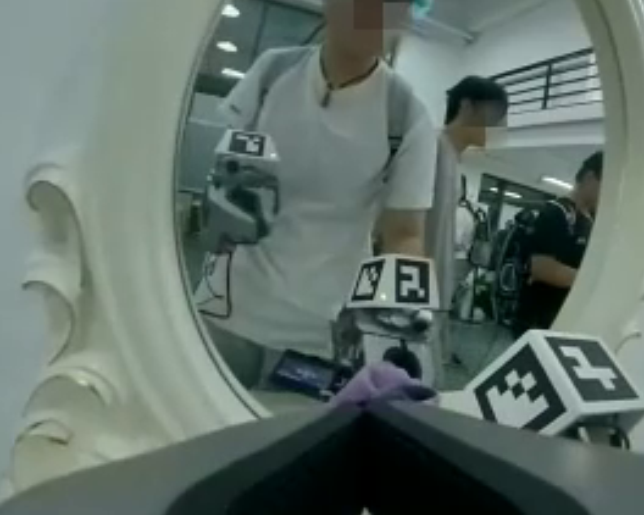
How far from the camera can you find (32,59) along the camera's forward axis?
0.583 ft

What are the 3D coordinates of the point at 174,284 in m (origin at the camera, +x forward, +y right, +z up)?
(0.238, -0.098, -0.018)

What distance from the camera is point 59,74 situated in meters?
0.185

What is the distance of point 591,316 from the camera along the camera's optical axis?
1.212 ft

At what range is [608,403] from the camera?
163mm

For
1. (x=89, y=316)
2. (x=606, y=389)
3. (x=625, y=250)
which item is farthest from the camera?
(x=625, y=250)

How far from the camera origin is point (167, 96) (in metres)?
0.209

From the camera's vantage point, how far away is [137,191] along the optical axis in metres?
0.211

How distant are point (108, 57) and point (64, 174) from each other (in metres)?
0.075

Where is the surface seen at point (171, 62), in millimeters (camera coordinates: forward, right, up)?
(203, -95, 119)

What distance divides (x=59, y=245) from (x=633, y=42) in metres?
0.556

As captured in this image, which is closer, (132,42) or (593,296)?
(132,42)

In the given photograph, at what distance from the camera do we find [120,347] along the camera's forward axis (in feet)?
0.751

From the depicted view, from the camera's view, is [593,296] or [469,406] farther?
[593,296]

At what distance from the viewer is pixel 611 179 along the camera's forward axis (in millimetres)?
360

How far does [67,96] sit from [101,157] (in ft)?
0.146

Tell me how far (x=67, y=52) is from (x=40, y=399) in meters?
0.234

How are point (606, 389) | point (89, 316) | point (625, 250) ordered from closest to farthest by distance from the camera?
point (606, 389) < point (89, 316) < point (625, 250)

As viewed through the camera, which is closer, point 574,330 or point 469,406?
point 469,406

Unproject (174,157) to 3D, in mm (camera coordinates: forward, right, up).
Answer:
(229, -97, 64)

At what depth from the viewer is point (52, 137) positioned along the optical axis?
19.4 cm

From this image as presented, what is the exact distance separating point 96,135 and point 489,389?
289 mm

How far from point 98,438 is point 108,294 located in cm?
12.1
